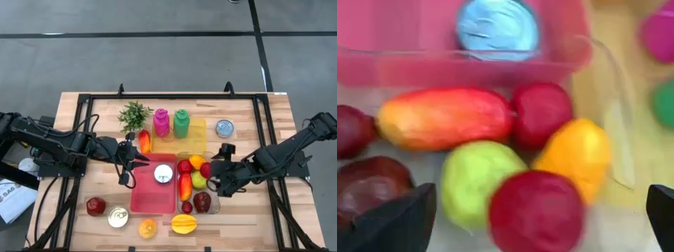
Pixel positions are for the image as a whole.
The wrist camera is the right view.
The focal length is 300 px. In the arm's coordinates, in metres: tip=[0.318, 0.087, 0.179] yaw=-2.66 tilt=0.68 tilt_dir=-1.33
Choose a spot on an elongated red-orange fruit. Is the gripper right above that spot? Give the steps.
Elongated red-orange fruit: at (444, 118)
Going straight down, the gripper lands at: (504, 212)
Offset right in the image ≈ -0.043 m
Offset up in the image ≈ 0.079 m
Image right, in the arm's axes = (cos(yaw), sin(yaw)) = (cos(-2.66), sin(-2.66)) = (-0.886, -0.463)
Image up, in the arm's axes = (-sin(yaw), cos(yaw)) = (0.463, -0.886)
Move = offset right * image right + offset up * image up = -0.043 * (-0.886, -0.463) + 0.079 * (0.463, -0.886) = (0.075, -0.050) m
New position = tip + move = (0.318, 0.087) + (0.075, -0.050) = (0.393, 0.037) m
Distance to move = sqrt(0.075^2 + (-0.050)^2) = 0.090 m
Lined up (within 0.02 m)? 0.090 >= 0.02, so no
